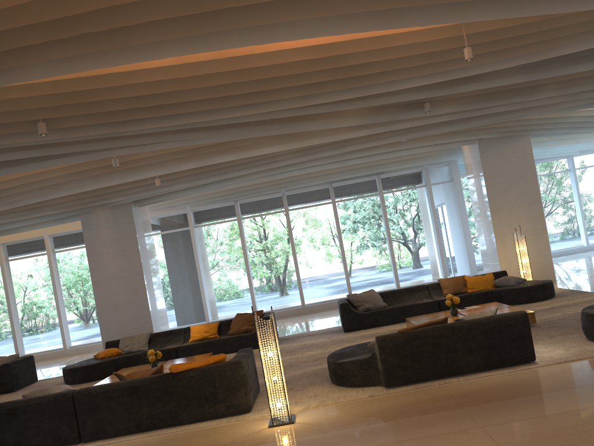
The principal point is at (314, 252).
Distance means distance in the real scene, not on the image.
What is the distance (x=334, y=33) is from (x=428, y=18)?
0.92 metres

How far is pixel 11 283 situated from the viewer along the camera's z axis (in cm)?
1486

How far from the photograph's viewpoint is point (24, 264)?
14.9m

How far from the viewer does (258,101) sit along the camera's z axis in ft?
21.1

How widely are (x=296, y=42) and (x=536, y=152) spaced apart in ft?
45.7

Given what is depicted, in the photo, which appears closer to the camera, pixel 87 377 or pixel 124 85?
pixel 124 85

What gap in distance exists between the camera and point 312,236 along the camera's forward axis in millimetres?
14860

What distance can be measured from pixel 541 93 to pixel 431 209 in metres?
6.35

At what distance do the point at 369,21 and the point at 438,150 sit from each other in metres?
9.45

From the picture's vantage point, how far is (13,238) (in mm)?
14653

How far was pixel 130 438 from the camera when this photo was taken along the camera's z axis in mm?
5440

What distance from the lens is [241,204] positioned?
1486 centimetres

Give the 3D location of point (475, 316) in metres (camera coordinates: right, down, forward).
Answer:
(1.82, 0.73, 5.85)

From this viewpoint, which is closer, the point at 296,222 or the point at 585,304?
the point at 585,304

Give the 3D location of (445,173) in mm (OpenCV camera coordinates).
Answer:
(3782, -2290, 14856)

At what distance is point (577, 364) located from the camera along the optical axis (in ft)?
17.4

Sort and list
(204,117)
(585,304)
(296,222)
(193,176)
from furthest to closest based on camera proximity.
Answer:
(296,222) → (193,176) → (585,304) → (204,117)

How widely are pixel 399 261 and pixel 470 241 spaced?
6.83ft

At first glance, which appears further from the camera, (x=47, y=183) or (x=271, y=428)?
(x=47, y=183)

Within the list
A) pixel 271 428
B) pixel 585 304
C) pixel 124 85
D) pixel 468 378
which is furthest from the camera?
pixel 585 304

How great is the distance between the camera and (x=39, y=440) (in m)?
5.56

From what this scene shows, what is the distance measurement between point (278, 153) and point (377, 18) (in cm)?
561

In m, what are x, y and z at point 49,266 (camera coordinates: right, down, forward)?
(-7.55, 0.38, 14.65)
